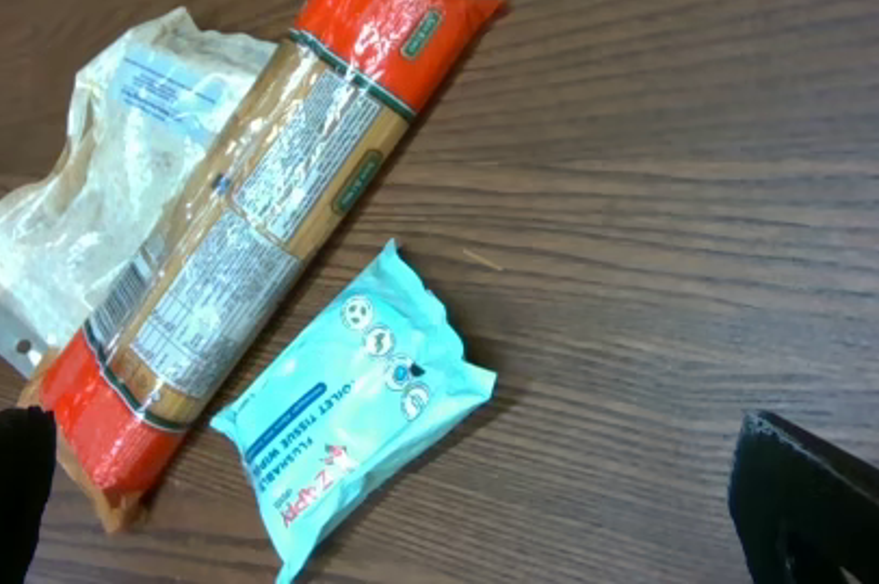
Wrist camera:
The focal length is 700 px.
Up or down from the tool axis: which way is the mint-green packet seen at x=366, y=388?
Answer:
down
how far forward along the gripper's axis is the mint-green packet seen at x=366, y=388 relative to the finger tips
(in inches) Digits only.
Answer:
5.7
